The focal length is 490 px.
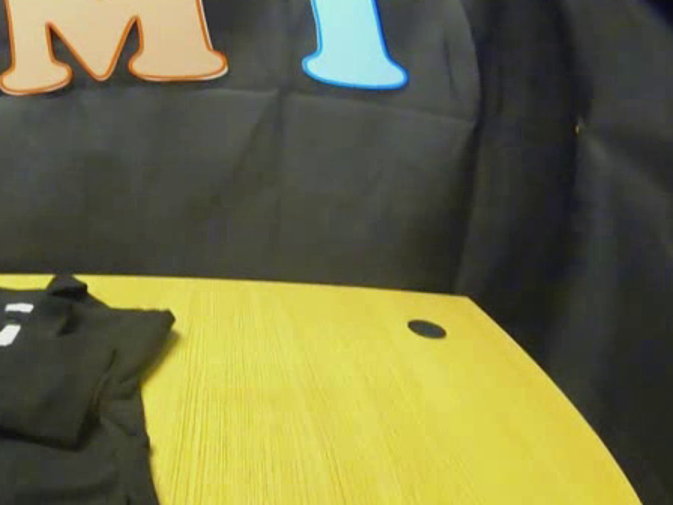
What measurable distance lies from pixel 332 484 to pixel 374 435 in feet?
0.277

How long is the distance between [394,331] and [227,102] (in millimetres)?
434

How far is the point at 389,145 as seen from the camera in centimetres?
79.7

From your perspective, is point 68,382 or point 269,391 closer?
point 68,382

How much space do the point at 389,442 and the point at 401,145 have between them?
56.0 centimetres

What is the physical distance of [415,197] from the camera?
0.825 m

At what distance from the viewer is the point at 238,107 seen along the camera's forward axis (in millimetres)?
734

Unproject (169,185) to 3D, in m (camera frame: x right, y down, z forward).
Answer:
(-0.246, -0.121, 0.739)

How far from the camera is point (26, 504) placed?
8.14 inches

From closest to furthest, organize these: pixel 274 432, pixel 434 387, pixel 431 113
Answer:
1. pixel 274 432
2. pixel 434 387
3. pixel 431 113

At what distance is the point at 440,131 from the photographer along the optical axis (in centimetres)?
81.4

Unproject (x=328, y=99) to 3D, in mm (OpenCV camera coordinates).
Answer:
(14, -268, 761)

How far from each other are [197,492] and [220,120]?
0.618m

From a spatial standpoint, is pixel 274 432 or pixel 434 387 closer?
pixel 274 432

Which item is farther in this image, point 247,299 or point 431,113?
point 431,113

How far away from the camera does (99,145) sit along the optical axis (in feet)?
2.304

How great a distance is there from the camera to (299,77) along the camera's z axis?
74.5 centimetres

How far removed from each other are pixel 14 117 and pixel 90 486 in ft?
2.265

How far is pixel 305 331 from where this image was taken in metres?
0.596

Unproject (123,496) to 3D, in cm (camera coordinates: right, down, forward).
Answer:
(-11.8, 16.4, 23.9)

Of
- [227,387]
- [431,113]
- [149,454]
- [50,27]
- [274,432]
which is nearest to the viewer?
[149,454]

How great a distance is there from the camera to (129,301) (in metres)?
0.628

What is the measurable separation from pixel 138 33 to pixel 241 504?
2.389 ft
